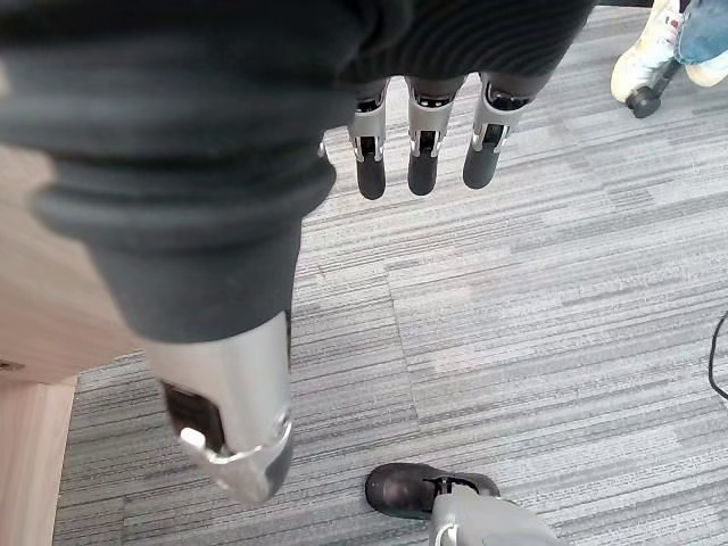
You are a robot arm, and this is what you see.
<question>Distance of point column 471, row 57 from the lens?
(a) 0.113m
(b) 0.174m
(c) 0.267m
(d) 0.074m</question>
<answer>(d)</answer>
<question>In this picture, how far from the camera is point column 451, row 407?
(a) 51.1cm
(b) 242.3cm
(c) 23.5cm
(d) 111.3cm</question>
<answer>(a)</answer>
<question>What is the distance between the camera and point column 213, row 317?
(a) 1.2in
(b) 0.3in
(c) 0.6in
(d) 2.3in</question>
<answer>(d)</answer>
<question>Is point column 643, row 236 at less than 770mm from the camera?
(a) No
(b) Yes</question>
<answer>(b)</answer>
